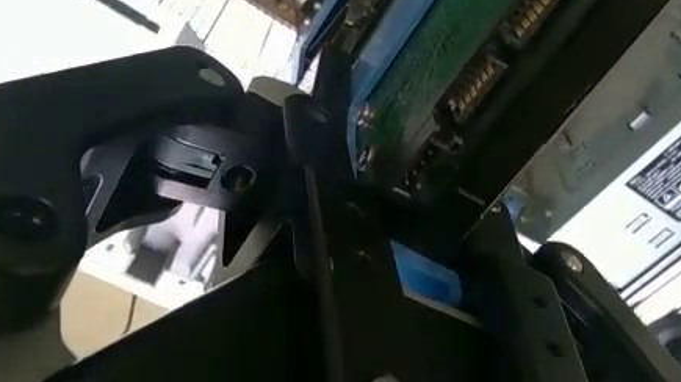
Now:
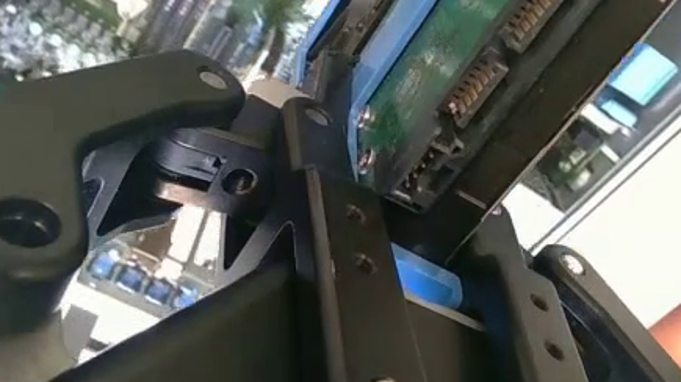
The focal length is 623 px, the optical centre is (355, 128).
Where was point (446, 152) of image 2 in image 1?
moved
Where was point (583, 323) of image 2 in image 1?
on the gripper
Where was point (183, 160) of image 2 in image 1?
moved
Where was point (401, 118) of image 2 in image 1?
moved
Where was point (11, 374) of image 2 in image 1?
on the gripper
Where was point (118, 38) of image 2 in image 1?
out of view
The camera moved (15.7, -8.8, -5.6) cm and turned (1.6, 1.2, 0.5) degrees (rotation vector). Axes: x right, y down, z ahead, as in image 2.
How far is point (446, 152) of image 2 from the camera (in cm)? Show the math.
Same point in image 1: it moved, so can't triangulate
Depth ~ 10.7 cm
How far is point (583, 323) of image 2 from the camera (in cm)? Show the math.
Same point in image 1: it moves with the camera, so can't triangulate
Depth ~ 11.0 cm
